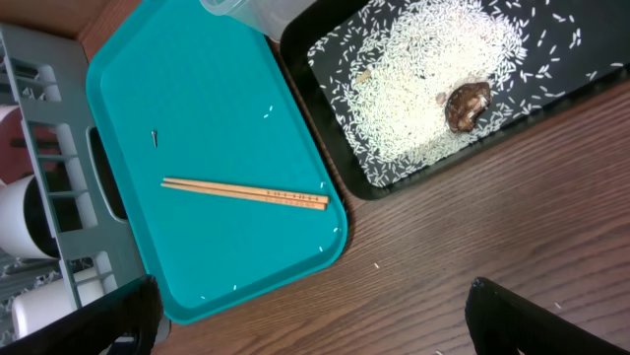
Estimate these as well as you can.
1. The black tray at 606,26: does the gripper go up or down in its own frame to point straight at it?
Shift up.
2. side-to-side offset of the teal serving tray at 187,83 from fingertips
Just about 16.5 cm left.
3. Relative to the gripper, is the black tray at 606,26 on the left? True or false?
False
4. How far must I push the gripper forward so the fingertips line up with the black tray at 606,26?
18.7 cm.
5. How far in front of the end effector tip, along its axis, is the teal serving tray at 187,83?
Close to 35.5 cm.
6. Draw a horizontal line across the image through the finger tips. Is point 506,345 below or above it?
Point 506,345 appears below the finger tips in the image.
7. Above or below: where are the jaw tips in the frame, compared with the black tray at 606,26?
The jaw tips appear below the black tray at 606,26 in the frame.
